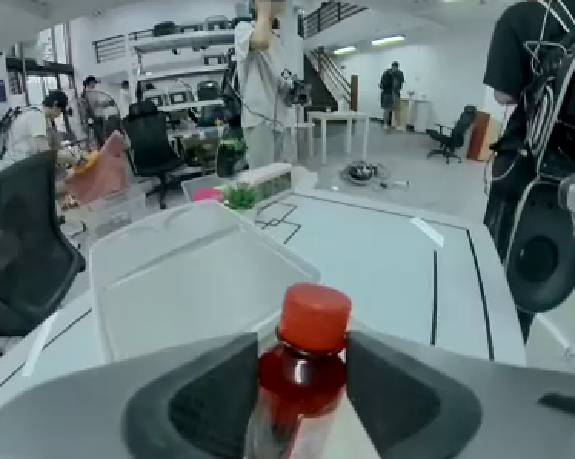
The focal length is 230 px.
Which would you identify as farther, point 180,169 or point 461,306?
point 180,169

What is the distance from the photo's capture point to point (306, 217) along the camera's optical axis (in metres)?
0.484

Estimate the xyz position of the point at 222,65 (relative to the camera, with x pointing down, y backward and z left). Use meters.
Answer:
(-1.974, -2.390, 0.806)

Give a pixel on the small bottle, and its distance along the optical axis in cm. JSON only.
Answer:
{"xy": [299, 398], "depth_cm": 8.2}

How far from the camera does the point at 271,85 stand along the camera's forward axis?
3.824 feet

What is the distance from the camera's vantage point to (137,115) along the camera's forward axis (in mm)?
2184

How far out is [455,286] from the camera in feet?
0.957

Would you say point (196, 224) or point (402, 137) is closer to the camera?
point (196, 224)

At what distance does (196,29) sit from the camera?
2.209 m

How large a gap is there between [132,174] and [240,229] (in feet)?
8.409

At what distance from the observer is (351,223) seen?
455mm

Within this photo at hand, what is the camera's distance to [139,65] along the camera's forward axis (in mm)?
2350

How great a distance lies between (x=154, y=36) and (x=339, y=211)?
318.4cm

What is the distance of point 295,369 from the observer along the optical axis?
0.290 ft

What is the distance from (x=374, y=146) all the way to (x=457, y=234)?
453.9 cm

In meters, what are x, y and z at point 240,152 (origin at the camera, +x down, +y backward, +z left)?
(-0.509, -1.479, 0.313)

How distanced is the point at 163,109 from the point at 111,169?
1019 mm

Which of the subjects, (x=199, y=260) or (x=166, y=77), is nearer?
(x=199, y=260)
